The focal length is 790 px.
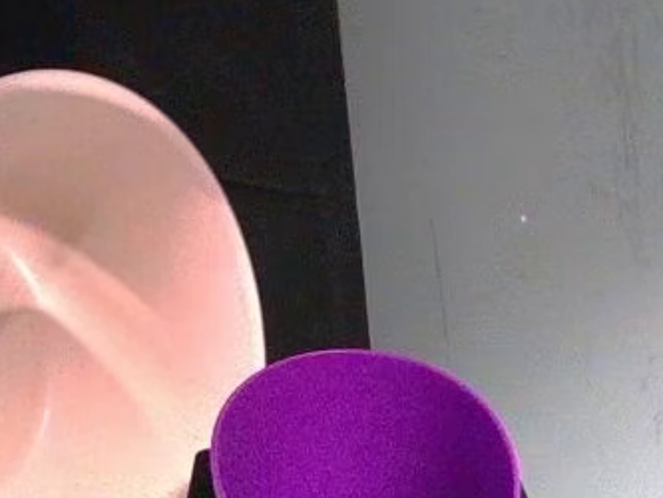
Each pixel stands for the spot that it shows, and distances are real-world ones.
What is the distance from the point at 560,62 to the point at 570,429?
1.096 feet

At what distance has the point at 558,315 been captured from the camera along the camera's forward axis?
728 millimetres

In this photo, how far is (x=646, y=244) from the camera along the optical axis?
2.285 feet

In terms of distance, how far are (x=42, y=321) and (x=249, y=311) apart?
6.5 centimetres

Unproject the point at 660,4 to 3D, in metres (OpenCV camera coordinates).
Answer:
(0.292, -0.217, 0.692)

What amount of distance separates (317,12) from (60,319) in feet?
0.96

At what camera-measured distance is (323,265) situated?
1.447 feet

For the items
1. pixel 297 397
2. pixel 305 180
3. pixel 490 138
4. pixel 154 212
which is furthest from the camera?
pixel 490 138

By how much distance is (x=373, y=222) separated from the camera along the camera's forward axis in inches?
31.81

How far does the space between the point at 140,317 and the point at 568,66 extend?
0.59 metres

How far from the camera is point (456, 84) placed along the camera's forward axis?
771 millimetres

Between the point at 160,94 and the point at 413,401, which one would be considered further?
the point at 160,94

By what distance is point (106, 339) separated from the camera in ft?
0.80

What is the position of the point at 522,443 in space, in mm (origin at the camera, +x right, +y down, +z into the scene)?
(174, 177, 741)

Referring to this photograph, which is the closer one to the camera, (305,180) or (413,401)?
(413,401)

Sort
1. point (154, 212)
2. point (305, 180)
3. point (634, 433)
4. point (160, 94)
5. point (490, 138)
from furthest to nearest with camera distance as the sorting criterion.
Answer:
1. point (490, 138)
2. point (634, 433)
3. point (305, 180)
4. point (160, 94)
5. point (154, 212)

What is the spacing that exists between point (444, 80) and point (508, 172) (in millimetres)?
113

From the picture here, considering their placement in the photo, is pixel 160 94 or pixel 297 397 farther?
pixel 160 94

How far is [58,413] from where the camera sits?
0.795 ft

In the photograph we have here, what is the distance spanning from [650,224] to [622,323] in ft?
0.30

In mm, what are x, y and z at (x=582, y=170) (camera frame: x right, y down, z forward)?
(228, -72, 720)

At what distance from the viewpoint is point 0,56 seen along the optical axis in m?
0.26

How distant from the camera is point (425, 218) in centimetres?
78.4
